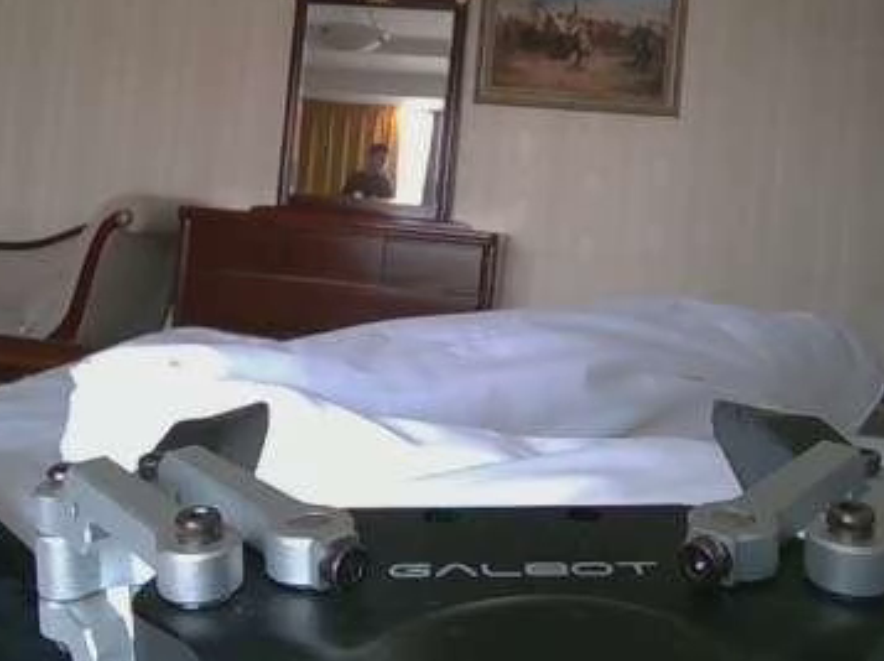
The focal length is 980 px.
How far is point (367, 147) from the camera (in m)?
3.74
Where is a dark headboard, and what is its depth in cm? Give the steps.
Location: (268, 271)
Edge pixels: (179, 271), (496, 271)
Apparent size = 496 - 179 = 317 px
True size: about 110.3 cm
Distance from the camera = focal length * true size / apparent size = 980 * 110.3 / 317 = 341.0 cm
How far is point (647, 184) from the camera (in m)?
3.61
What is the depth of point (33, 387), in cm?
137.3
